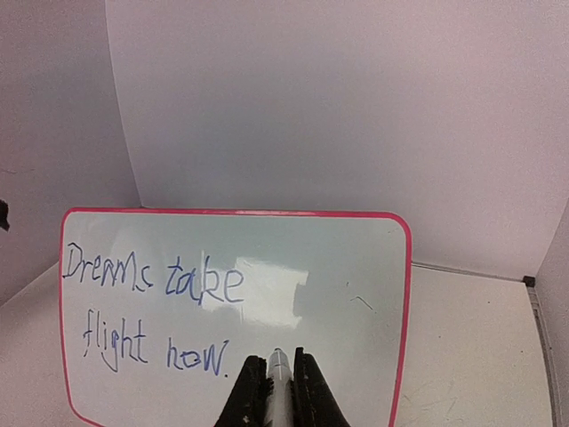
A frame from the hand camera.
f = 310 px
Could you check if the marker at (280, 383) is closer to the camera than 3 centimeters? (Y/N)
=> N.
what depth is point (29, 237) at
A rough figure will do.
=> Close to 61 centimeters.
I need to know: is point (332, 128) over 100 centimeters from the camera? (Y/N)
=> N.
